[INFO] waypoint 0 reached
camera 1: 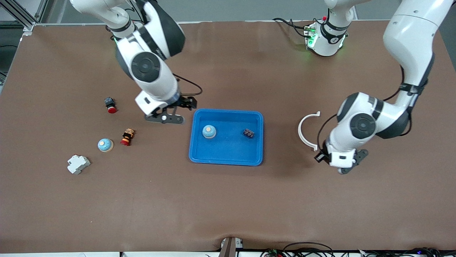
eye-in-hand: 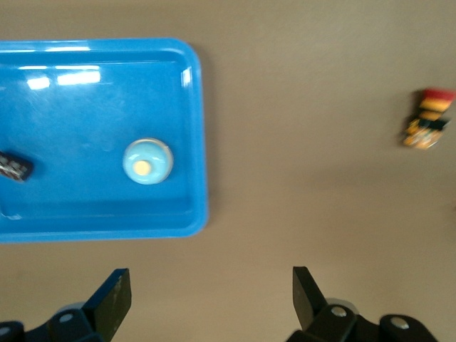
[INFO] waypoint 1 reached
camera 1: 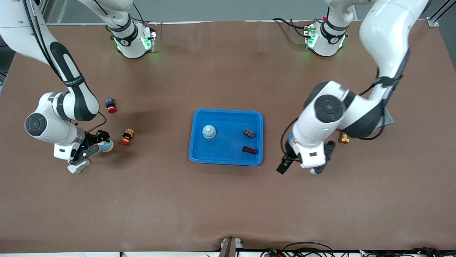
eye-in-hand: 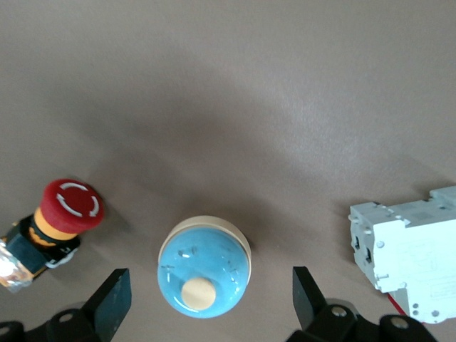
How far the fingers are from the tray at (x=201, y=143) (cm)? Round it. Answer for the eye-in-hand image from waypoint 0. 22 cm.
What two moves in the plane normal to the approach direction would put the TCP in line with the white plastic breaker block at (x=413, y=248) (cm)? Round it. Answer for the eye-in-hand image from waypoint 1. Right by 11 cm and up by 2 cm.
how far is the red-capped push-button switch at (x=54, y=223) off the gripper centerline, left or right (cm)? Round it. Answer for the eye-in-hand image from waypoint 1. Left by 9 cm.
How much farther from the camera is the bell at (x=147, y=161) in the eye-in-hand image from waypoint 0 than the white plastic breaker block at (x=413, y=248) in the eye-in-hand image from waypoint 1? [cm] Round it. 20 cm.
